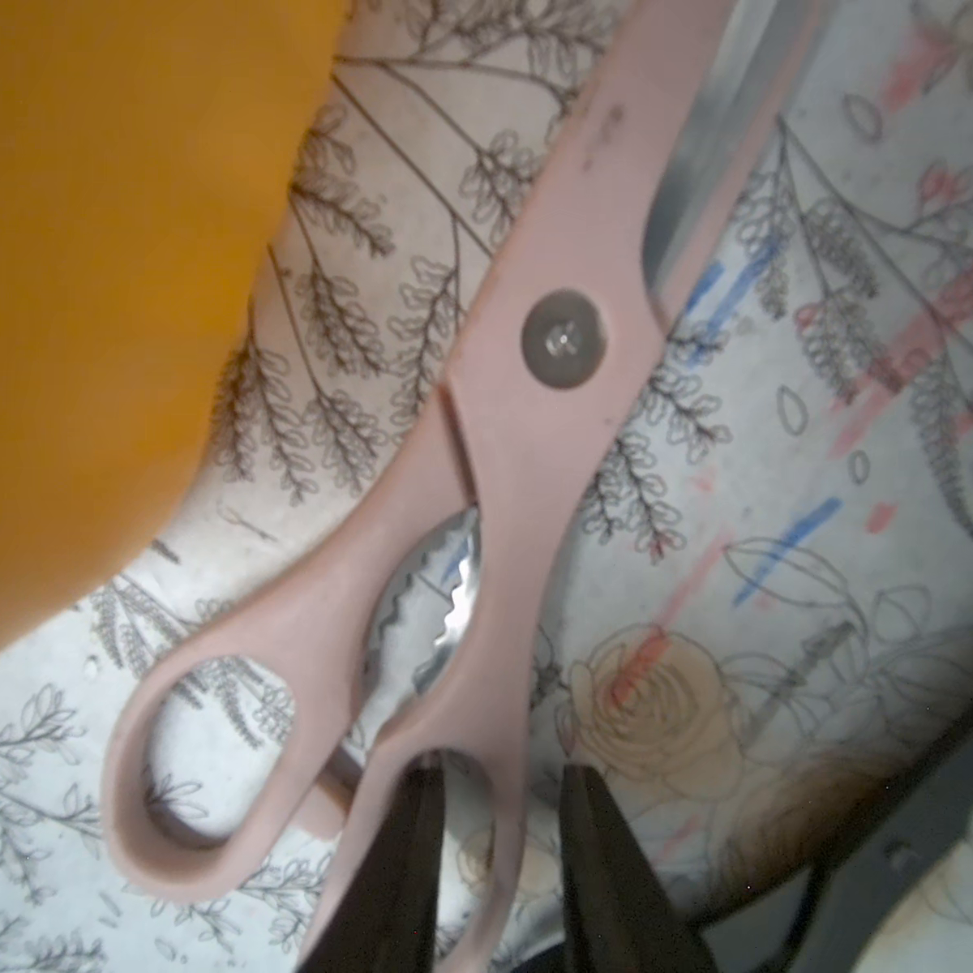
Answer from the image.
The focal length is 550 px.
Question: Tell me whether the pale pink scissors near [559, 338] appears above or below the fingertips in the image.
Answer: Above.

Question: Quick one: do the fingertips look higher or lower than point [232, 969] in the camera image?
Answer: Higher.

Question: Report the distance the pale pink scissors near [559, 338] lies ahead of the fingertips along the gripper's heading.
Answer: About 0.3 in.

